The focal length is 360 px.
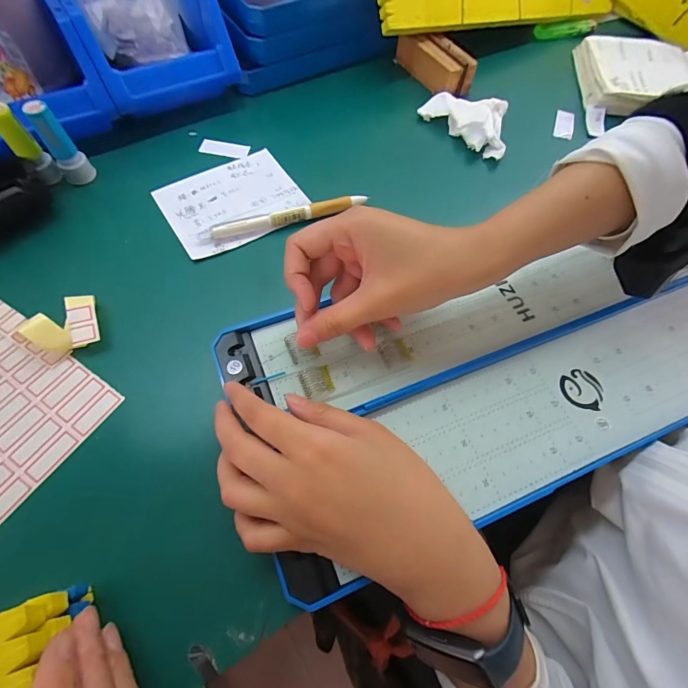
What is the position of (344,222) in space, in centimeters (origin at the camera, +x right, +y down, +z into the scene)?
(0.0, -6.9, 21.0)

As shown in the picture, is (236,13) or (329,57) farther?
(329,57)

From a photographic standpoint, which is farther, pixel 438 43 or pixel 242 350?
pixel 438 43

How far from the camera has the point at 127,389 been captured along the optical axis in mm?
237

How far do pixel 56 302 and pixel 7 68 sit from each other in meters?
0.20

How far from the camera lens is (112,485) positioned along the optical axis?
0.703 ft

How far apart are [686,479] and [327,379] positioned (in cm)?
20.9

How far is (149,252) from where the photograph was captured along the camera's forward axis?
0.30 m

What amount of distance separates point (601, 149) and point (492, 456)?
0.19 meters

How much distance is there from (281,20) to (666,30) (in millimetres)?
481

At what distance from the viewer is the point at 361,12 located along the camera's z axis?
392 millimetres

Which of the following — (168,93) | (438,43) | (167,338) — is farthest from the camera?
(438,43)

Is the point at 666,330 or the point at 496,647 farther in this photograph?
the point at 666,330

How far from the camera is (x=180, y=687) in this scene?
166 mm

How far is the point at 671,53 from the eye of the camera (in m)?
0.45

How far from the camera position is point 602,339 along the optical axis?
10.66 inches

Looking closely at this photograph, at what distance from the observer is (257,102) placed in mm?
395

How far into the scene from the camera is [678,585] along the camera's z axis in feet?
0.56

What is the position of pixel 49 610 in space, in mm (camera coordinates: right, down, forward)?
(-132, 120, 151)

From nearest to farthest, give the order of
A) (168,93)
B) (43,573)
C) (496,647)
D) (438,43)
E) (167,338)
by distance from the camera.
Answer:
(496,647) < (43,573) < (167,338) < (168,93) < (438,43)

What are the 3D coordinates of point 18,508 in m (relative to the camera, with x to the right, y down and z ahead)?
(-0.191, 0.097, 0.200)

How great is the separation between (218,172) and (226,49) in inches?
4.77

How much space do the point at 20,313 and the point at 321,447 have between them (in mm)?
254
